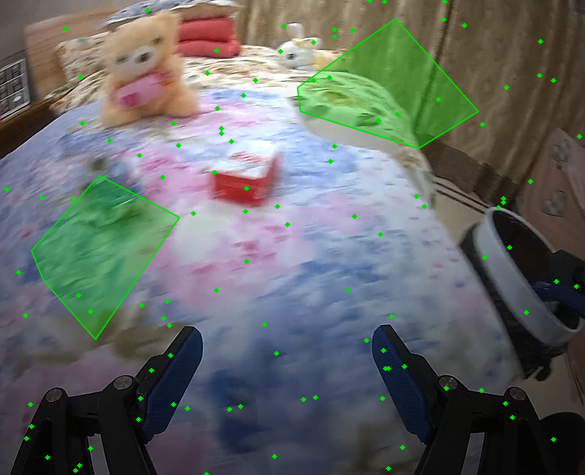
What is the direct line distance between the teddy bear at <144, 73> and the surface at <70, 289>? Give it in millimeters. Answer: 346 mm
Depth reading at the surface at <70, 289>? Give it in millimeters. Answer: 147 mm
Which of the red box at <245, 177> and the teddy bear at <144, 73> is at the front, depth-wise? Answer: The red box
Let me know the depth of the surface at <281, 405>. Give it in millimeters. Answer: 123 mm
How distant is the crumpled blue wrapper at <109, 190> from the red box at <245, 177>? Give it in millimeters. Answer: 123 mm
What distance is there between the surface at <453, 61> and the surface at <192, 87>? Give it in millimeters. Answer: 1538 mm
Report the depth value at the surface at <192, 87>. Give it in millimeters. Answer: 637 mm
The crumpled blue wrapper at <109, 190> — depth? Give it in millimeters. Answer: 193 mm
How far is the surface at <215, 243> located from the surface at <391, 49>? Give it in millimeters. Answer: 1688 mm
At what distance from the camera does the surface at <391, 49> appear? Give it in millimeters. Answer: 1255 mm
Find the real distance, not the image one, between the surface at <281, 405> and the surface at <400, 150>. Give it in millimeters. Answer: 628 mm
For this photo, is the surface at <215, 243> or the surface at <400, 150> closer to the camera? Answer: The surface at <215, 243>
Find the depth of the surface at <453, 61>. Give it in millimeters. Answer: 1173 mm
